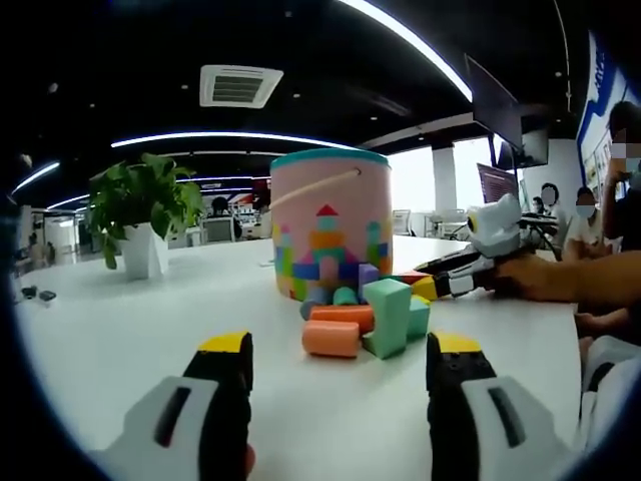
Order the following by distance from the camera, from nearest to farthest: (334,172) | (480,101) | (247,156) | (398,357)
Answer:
(398,357)
(334,172)
(480,101)
(247,156)

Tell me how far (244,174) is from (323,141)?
2507 millimetres

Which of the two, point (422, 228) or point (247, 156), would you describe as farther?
point (247, 156)

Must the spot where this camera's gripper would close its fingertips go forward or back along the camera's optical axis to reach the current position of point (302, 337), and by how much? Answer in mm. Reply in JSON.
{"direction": "forward", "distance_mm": 38}

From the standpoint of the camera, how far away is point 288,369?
146mm

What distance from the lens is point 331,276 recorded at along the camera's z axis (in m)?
0.27

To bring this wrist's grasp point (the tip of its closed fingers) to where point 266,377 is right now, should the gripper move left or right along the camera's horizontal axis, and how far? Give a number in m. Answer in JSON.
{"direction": "left", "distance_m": 0.049}

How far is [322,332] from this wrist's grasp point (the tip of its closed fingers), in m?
0.04

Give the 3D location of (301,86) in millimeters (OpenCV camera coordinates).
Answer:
(-460, -2256, 2421)

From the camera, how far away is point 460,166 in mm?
3843

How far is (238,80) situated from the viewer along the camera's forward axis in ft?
5.59

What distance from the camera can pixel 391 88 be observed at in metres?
2.57

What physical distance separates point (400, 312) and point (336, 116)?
162.36 inches

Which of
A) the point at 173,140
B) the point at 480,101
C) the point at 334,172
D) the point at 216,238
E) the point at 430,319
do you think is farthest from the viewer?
the point at 173,140

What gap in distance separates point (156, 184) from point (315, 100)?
3330 mm

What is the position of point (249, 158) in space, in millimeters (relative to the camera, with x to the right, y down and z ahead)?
(-2285, -2298, 5127)

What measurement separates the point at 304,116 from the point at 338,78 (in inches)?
48.04

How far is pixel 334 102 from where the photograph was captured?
9.786ft

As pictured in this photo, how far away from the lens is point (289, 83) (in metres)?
2.30

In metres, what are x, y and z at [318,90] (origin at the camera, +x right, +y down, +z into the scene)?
(-0.223, -2.290, 2.578)

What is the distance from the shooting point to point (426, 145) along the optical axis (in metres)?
4.40

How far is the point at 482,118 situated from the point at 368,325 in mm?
926

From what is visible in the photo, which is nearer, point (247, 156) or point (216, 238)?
point (216, 238)

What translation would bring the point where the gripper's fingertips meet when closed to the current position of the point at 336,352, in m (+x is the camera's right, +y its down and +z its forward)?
(0.004, 0.038, 0.033)

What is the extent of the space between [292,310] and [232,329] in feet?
0.27

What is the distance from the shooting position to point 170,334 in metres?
0.17
